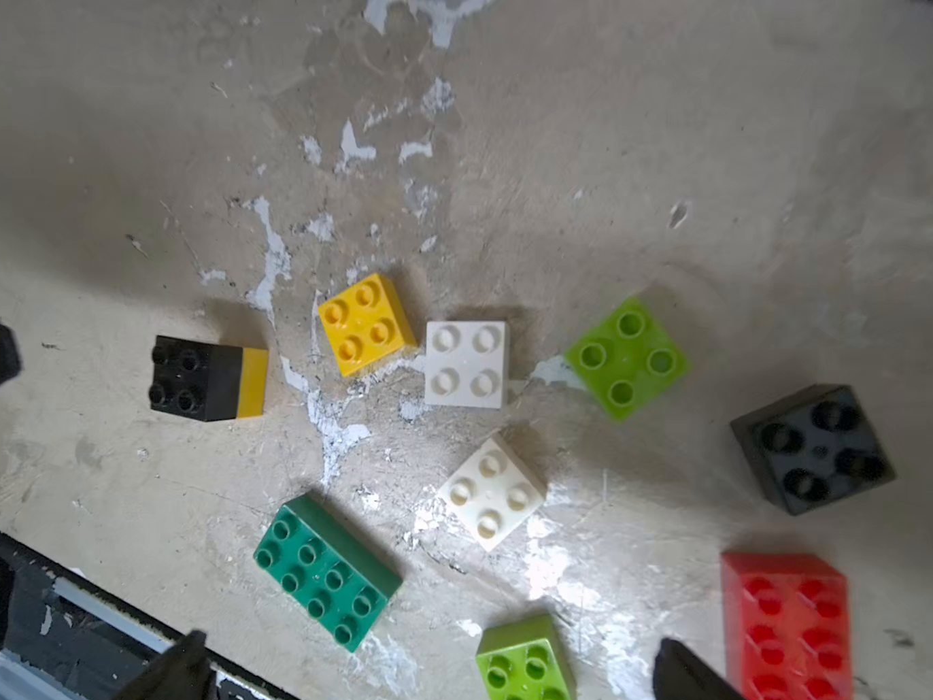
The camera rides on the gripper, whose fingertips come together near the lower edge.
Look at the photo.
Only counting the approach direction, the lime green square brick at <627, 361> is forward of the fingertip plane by 9.4 cm.
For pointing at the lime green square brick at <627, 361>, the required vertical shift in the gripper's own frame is up.
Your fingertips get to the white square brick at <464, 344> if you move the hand 1.5 cm right, 2.6 cm up and 11.3 cm forward.
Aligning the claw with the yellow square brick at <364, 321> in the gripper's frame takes 2.6 cm left and 3.0 cm up.
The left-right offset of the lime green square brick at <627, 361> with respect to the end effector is 7.3 cm right.
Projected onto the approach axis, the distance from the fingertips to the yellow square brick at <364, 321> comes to 12.9 cm.
